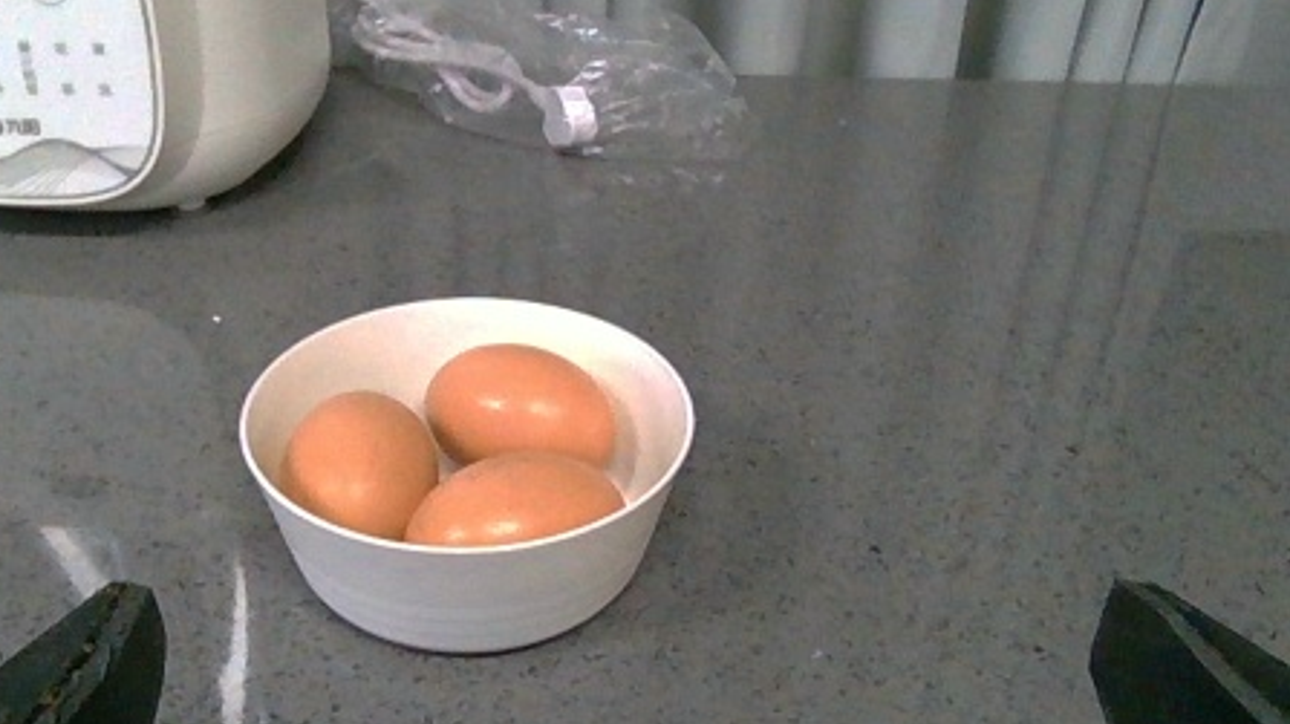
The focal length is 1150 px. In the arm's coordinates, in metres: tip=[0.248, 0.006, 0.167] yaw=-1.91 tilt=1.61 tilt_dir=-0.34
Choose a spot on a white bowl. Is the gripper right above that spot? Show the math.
White bowl: pixel (417, 595)
Going straight down, the gripper lands: below the picture
Gap right in the picture ≈ -0.033 m
Gap up in the picture ≈ 0.135 m
Picture right, in the arm's axes = (cos(yaw), sin(yaw)) = (cos(-1.91), sin(-1.91)) = (-0.333, -0.943)
Picture up, in the arm's axes = (-sin(yaw), cos(yaw)) = (0.943, -0.333)
Move = gap right × picture right + gap up × picture up = -0.033 × (-0.333, -0.943) + 0.135 × (0.943, -0.333) = (0.138, -0.014) m
Goal = tip + move = (0.248, 0.006) + (0.138, -0.014) = (0.386, -0.008) m
Length of the move = √(0.138² + (-0.014)²) = 0.139 m
Lined up (within 0.02 m)? 0.139 ≥ 0.02, so no
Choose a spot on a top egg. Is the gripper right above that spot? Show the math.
Top egg: pixel (506, 399)
Going straight down, the gripper lands: below the picture
Gap right in the picture ≈ -0.012 m
Gap up in the picture ≈ 0.202 m
Picture right, in the arm's axes = (cos(yaw), sin(yaw)) = (cos(-1.91), sin(-1.91)) = (-0.333, -0.943)
Picture up, in the arm's axes = (-sin(yaw), cos(yaw)) = (0.943, -0.333)
Move = gap right × picture right + gap up × picture up = -0.012 × (-0.333, -0.943) + 0.202 × (0.943, -0.333) = (0.194, -0.056) m
Goal = tip + move = (0.248, 0.006) + (0.194, -0.056) = (0.442, -0.050) m
Length of the move = √(0.194² + (-0.056)²) = 0.202 m
Lined up (within 0.02 m)? 0.202 ≥ 0.02, so no
